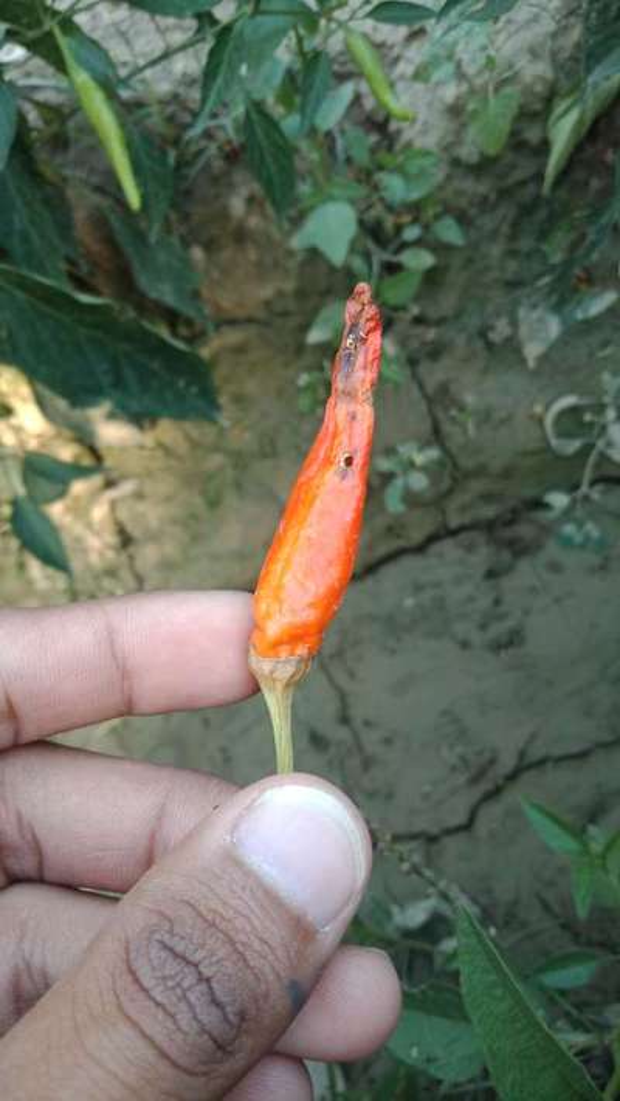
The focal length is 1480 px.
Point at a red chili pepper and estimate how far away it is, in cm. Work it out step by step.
Location: (320, 525)
Edge pixels: (278, 767), (366, 284)
Apparent size = √((366 − 278)² + (767 − 284)²) = 491 px
Actual size ≈ 5.1 cm
Distance = focal length × actual size ÷ apparent size = 1480 × 5.1 ÷ 491 = 15.4 cm
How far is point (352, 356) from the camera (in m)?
0.15
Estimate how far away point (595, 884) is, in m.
0.19
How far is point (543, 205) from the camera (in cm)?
22.7
